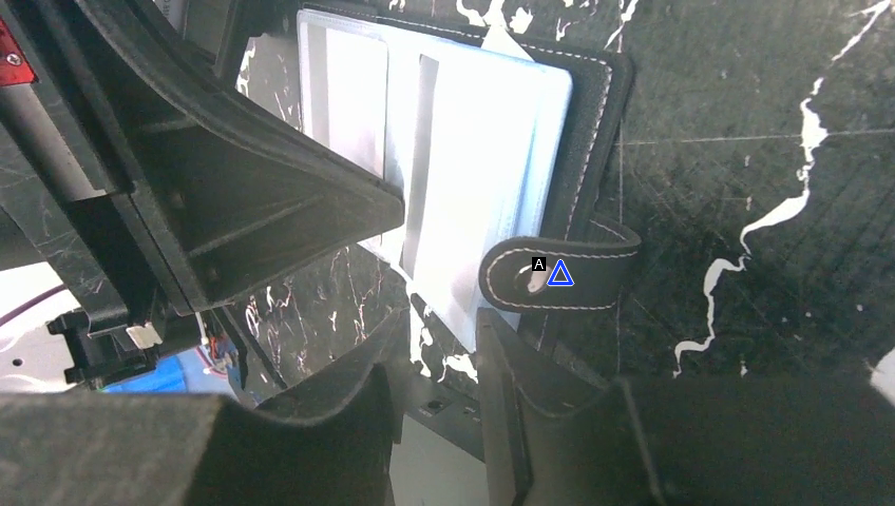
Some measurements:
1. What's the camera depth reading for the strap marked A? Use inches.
4.6 inches
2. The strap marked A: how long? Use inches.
1.5 inches
